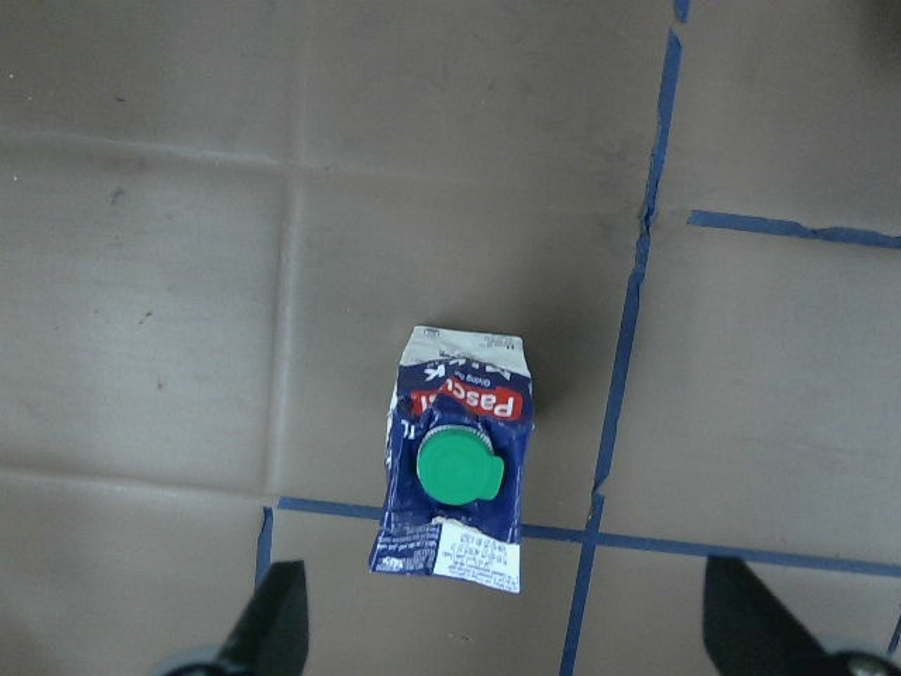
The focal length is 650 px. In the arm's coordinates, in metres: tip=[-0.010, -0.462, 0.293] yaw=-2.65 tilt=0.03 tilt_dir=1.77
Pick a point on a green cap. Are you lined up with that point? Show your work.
Green cap: at (458, 465)
Going straight down, the gripper lands at: (487, 450)
Error right in the image ≈ -0.011 m
Error up in the image ≈ -0.006 m
Image right, in the arm's axes = (cos(yaw), sin(yaw)) = (cos(-2.65), sin(-2.65)) = (-0.882, -0.472)
Image up, in the arm's axes = (-sin(yaw), cos(yaw)) = (0.472, -0.882)
Move = error right · image right + error up · image up = -0.011 · (-0.882, -0.472) + (-0.006) · (0.472, -0.882) = (0.007, 0.010) m
Target = tip + move = (-0.010, -0.462) + (0.007, 0.010) = (-0.003, -0.452) m
Distance to move = √(0.007² + 0.010²) = 0.012 m
Lined up (within 0.02 m)? 0.012 < 0.02, so yes
